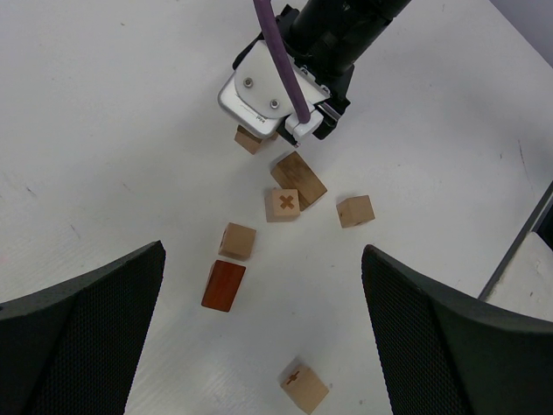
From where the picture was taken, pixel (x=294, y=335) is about 36.3 centimetres away.
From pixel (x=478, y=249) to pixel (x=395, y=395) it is 43.5 centimetres.
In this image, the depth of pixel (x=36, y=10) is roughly 37.7 centimetres.
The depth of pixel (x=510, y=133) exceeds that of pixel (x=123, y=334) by 44.5 centimetres.
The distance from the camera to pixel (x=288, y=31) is 26.0 centimetres.
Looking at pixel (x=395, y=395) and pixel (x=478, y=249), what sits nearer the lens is pixel (x=395, y=395).
